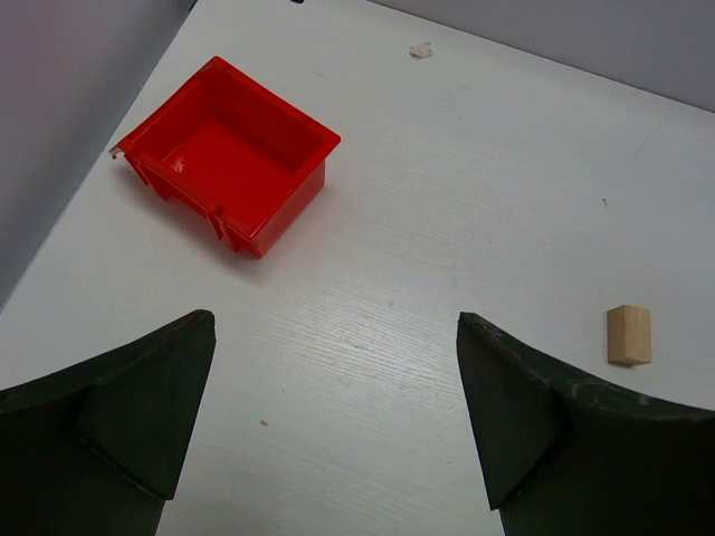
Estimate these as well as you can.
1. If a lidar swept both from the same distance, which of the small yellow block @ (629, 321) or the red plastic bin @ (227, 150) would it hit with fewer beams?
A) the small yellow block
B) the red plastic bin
A)
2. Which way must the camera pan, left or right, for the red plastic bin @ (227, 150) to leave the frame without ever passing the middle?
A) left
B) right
B)
